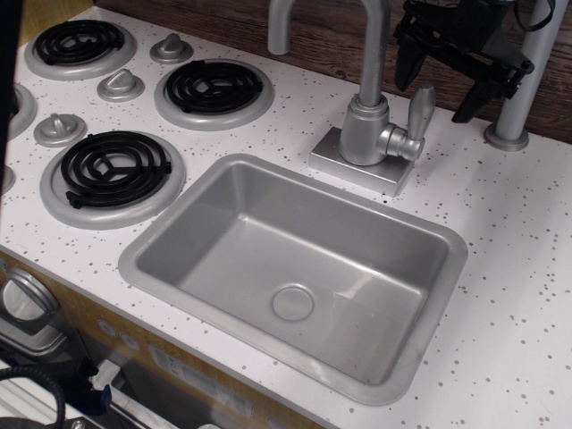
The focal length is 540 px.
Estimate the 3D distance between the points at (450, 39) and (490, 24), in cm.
3.0
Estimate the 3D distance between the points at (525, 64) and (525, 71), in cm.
0.6
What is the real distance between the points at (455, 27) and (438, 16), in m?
0.023
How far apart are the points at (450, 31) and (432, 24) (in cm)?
1.5
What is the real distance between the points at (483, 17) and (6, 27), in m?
0.323
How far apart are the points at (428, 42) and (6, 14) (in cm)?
34.4
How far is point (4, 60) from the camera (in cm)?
12.6
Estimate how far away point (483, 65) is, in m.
0.404
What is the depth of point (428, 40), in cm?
41.0
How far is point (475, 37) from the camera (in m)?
0.377
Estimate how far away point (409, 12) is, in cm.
39.8
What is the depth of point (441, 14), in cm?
39.9
